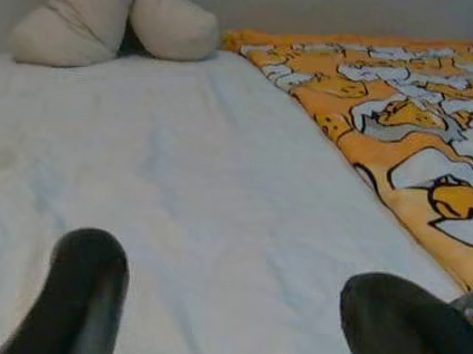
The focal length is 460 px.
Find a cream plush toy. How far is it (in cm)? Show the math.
Pixel: (78, 29)
Opposite edges: (20, 21), (216, 21)
Size in pixels = 216 − 20 = 196 px
Real size ≈ 43.6 cm
Distance = focal length × real size ÷ size in pixels = 460 × 43.6 ÷ 196 = 102.3 cm
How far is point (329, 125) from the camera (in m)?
0.69
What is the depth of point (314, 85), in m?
0.87
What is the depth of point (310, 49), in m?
1.14
